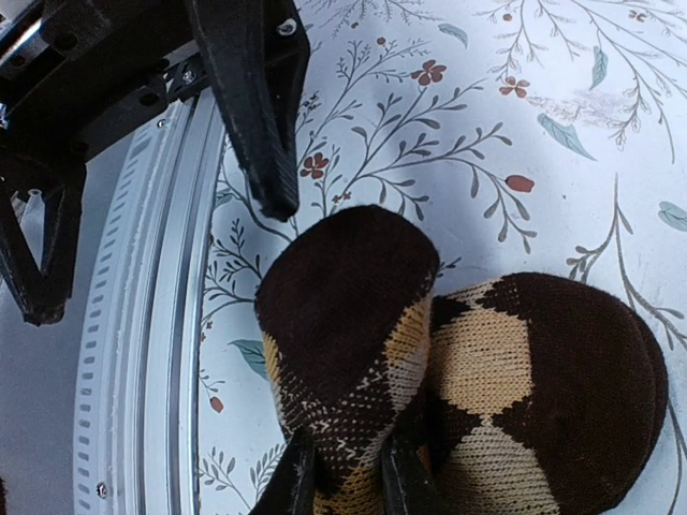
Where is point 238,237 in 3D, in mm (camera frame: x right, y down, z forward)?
(-53, -9, 179)

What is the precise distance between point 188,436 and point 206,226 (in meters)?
0.111

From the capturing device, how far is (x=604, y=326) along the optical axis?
0.077 m

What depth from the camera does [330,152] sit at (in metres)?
0.175

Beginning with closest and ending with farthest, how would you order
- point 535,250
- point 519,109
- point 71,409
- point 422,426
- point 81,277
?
1. point 422,426
2. point 535,250
3. point 519,109
4. point 71,409
5. point 81,277

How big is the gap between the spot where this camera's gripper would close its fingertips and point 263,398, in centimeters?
5.6

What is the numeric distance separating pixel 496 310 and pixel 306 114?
15.0 centimetres

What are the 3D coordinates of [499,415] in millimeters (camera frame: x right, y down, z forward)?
(40, 42, 83)

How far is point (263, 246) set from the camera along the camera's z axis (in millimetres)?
169

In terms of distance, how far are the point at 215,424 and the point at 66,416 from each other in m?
0.157

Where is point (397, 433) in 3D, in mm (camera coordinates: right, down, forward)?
(12, 43, 80)

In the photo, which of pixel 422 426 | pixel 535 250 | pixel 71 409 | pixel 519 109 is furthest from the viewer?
pixel 71 409

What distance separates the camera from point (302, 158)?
18.1 cm

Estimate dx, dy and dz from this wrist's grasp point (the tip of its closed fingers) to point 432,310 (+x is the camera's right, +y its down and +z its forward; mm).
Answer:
(24, -36, 13)

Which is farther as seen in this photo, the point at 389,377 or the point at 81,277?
the point at 81,277

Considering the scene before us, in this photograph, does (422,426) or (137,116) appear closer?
(422,426)

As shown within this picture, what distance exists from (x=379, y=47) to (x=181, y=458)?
24.6 cm

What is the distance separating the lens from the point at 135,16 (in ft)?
0.263

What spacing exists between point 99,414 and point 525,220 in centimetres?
24.9

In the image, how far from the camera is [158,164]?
247mm

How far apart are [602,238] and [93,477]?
0.288 m

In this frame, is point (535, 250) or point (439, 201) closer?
point (535, 250)

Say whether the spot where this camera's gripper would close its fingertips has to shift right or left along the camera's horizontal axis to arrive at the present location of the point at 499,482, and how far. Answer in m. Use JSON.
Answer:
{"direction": "right", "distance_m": 0.037}

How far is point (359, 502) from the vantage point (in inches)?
2.77

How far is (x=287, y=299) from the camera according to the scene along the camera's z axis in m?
0.099

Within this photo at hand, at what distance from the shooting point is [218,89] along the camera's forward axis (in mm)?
69

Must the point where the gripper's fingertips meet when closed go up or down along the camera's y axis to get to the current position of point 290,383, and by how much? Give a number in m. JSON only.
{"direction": "up", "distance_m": 0.019}
